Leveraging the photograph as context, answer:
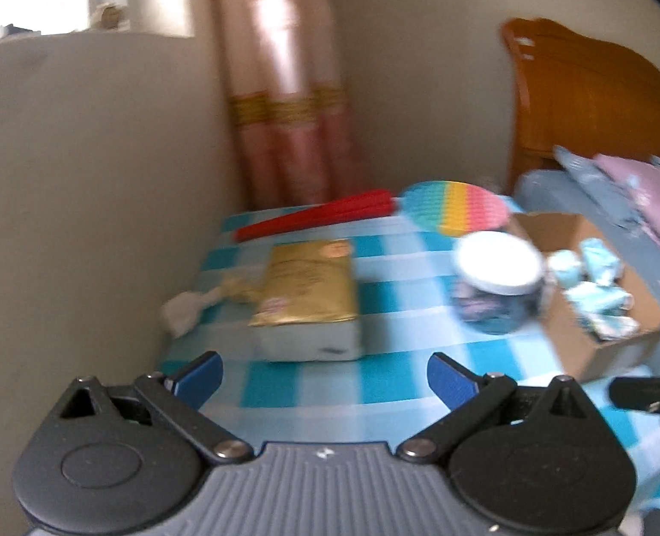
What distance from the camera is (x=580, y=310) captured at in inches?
10.93

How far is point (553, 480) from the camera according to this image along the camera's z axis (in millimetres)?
39

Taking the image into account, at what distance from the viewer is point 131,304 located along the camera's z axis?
28.5 cm

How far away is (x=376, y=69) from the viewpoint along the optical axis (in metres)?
1.002

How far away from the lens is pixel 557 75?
0.815 meters

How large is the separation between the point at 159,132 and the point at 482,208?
0.524m

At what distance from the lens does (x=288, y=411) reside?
264mm

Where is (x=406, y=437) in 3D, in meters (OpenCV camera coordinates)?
(0.064, 0.140, 0.233)

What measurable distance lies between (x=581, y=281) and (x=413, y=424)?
0.906ft

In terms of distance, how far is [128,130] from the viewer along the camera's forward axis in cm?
27.9

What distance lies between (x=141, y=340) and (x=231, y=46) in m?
0.588

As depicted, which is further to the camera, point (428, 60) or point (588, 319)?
point (428, 60)

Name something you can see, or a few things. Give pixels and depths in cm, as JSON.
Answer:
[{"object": "tissue pack", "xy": [307, 292], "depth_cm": 30.1}]

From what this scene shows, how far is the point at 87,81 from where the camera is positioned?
0.196m

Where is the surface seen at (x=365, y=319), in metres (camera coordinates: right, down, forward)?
(0.039, 0.057, 0.348)

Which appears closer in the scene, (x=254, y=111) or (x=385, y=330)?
(x=385, y=330)

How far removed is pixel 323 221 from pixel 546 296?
0.357m

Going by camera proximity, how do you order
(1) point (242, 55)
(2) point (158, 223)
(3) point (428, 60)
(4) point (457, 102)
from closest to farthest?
(2) point (158, 223)
(1) point (242, 55)
(3) point (428, 60)
(4) point (457, 102)
